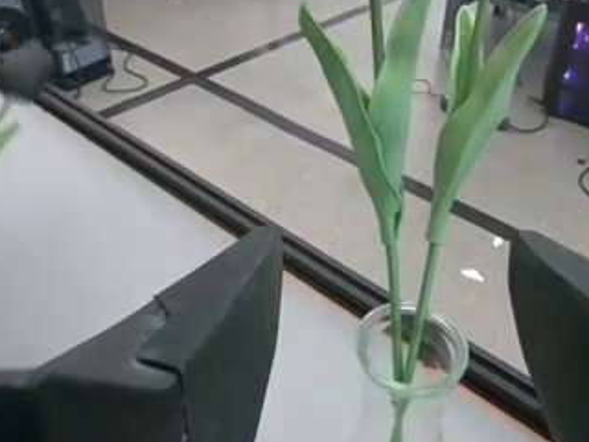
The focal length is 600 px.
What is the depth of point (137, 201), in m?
0.519
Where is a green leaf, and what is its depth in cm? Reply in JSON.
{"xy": [466, 129], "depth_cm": 23.9}
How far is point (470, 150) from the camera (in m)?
0.243
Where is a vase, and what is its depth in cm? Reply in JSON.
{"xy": [398, 437], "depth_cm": 25.8}
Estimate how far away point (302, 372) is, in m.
0.387
